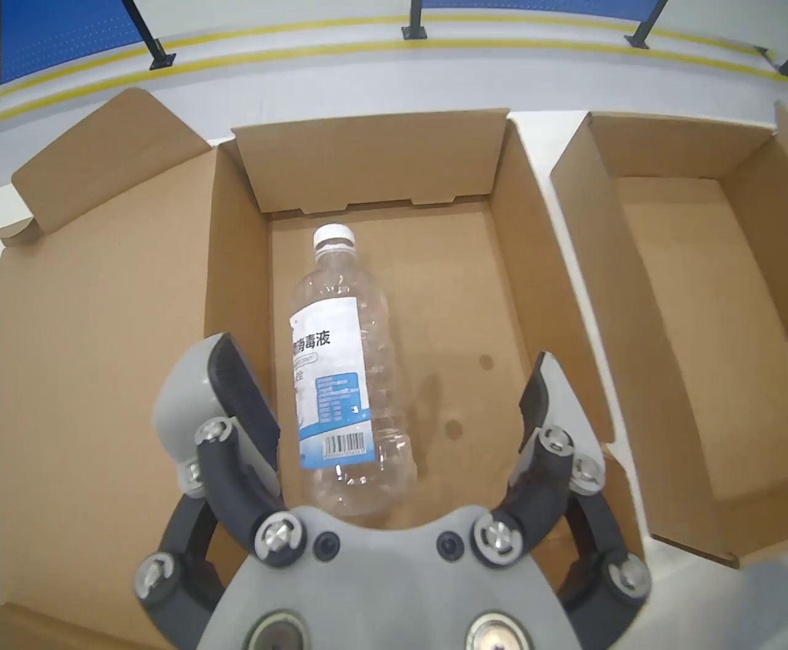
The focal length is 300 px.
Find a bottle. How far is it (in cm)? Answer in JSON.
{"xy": [354, 441], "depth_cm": 14.9}
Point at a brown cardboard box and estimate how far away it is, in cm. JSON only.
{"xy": [677, 210], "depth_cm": 27.0}
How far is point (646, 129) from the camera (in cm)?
22.8
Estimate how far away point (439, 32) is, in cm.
157.7
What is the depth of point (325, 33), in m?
1.57
